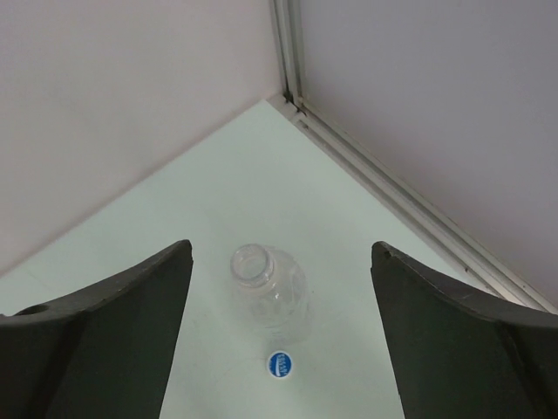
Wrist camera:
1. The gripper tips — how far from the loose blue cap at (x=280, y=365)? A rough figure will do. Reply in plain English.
Straight-line range from the fingertips to the loose blue cap at (x=280, y=365): 0.26 m.
